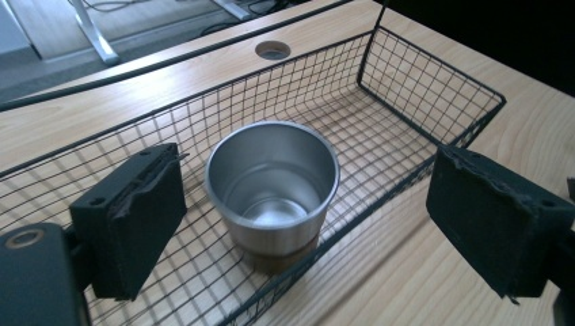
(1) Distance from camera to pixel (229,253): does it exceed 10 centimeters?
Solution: yes
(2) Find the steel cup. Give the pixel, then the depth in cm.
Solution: (271,184), 23.5 centimeters
